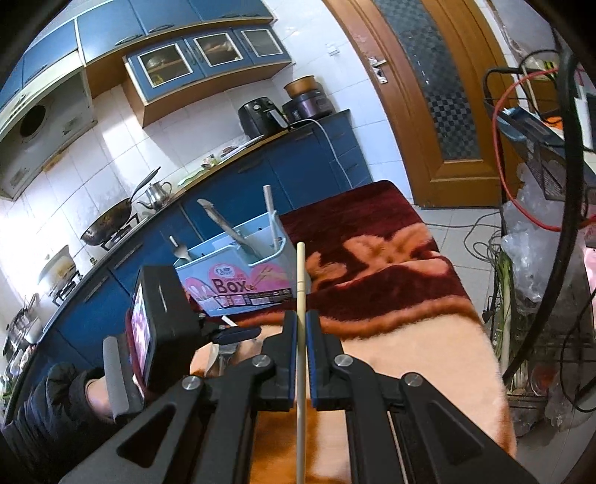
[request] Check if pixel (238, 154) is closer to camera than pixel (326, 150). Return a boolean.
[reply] true
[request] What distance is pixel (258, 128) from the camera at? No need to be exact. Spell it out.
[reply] one hundred sixteen centimetres
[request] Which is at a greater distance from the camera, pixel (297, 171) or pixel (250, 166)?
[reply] pixel (297, 171)
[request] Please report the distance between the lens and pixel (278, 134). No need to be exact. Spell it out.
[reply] ninety-nine centimetres
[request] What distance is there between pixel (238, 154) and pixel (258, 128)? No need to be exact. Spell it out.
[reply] forty-two centimetres
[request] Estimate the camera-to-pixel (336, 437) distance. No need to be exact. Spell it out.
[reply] fourteen centimetres
